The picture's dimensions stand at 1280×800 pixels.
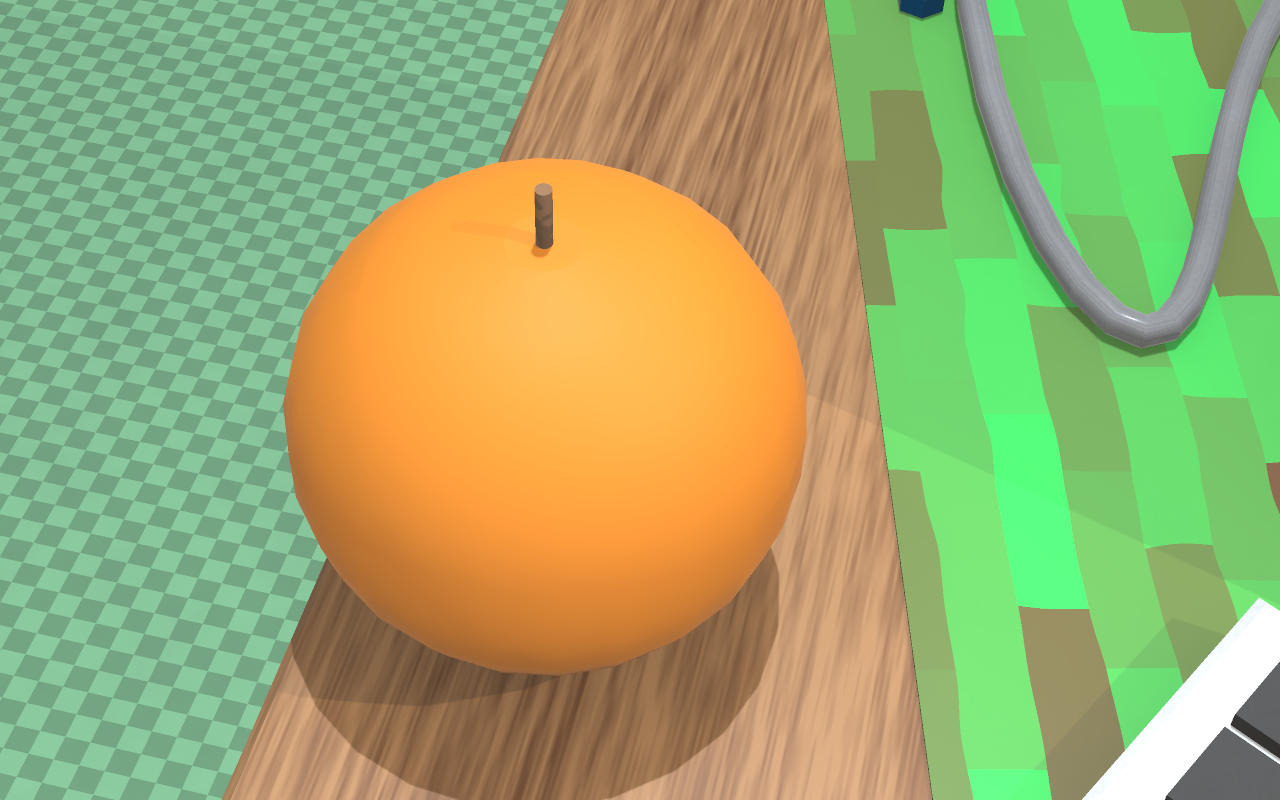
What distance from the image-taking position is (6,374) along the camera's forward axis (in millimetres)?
1475

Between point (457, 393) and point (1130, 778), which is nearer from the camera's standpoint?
point (457, 393)

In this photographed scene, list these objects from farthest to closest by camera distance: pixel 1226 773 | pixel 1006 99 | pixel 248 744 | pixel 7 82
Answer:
pixel 7 82, pixel 1006 99, pixel 248 744, pixel 1226 773

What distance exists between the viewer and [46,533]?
137.6cm

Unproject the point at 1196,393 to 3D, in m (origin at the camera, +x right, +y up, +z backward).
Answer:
(0.103, 0.001, -0.358)

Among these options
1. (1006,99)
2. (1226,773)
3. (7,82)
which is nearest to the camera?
(1226,773)

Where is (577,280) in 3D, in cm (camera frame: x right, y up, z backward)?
(-0.9, 1.7, -27.1)

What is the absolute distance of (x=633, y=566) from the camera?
0.27m

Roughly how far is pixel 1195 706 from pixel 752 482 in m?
0.08

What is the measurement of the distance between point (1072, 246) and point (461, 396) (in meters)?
0.16

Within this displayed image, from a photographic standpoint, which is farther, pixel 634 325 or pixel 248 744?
pixel 248 744

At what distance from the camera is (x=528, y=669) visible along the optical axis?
0.29 m

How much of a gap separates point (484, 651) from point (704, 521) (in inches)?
1.52

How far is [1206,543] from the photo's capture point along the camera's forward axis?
335 mm

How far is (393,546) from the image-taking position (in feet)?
0.90

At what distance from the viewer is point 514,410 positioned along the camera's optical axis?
26.3 cm

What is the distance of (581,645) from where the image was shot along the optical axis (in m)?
0.28

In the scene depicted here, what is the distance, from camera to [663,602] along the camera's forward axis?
0.28 m

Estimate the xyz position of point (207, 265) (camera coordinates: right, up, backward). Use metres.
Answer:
(-0.347, 0.108, -1.557)

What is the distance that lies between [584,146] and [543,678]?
0.13 meters

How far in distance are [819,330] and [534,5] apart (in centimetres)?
147.2

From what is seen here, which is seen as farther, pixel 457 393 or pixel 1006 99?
pixel 1006 99
